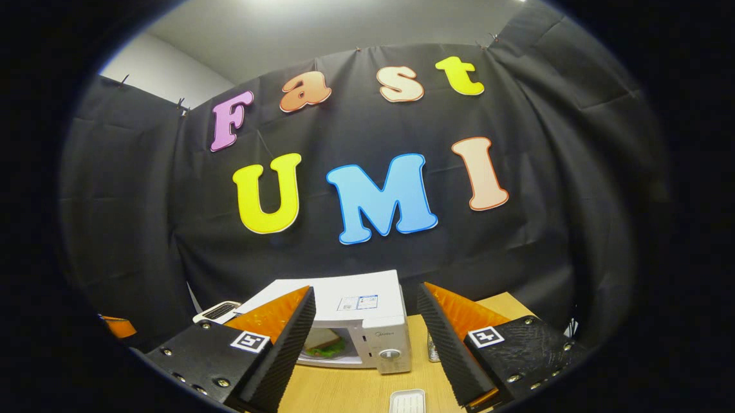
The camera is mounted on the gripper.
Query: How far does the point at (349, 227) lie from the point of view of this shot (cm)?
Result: 68.1 cm
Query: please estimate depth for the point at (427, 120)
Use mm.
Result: 679 mm
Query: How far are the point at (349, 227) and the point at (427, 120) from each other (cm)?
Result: 51.9 cm
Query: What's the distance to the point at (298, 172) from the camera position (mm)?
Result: 686 mm
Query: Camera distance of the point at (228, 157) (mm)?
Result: 693 mm
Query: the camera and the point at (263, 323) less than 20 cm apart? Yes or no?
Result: yes
